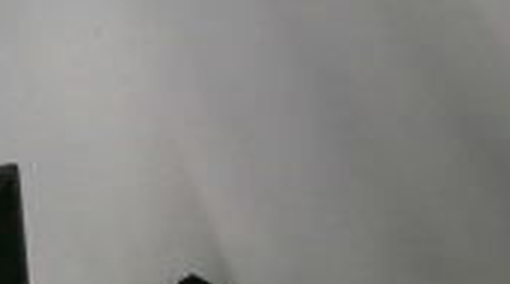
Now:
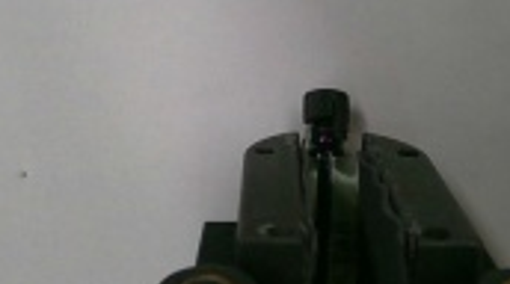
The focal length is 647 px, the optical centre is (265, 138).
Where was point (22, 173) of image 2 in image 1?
out of view
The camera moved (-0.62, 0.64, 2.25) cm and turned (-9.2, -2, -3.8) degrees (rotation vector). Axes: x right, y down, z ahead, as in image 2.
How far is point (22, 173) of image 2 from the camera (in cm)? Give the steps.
Same point in image 1: out of view, so can't triangulate
Depth by eye ≈ 11.8 cm
